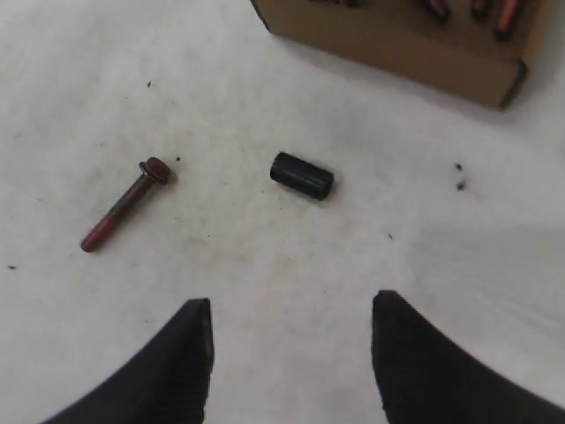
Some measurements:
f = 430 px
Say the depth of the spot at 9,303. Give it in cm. 26.3
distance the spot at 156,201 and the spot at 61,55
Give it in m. 0.116
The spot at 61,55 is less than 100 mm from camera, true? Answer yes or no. No
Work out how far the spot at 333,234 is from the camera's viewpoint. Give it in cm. 22.7
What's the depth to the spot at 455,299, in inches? 8.3
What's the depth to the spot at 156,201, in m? 0.251
